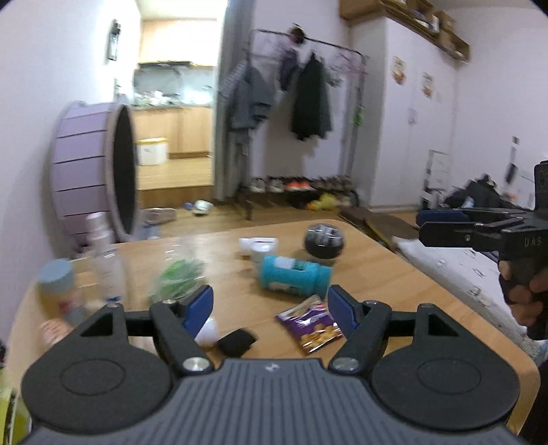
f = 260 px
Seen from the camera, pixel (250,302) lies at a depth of 1.1 feet.
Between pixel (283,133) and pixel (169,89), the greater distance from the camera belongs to pixel (169,89).
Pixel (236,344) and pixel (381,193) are 7.2 feet apart.
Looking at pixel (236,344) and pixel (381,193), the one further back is pixel (381,193).
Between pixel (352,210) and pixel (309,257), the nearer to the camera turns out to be pixel (309,257).
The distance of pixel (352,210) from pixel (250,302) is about 6.4 feet.
